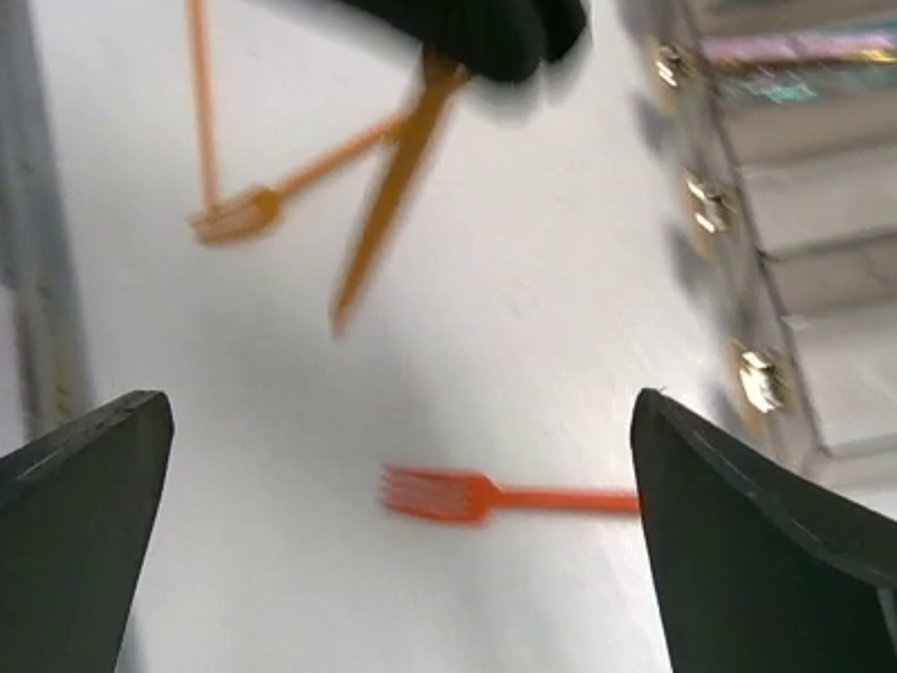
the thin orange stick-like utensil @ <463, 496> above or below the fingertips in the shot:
below
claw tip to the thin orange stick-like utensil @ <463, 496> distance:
9.2 inches
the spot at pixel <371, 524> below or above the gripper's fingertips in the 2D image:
below
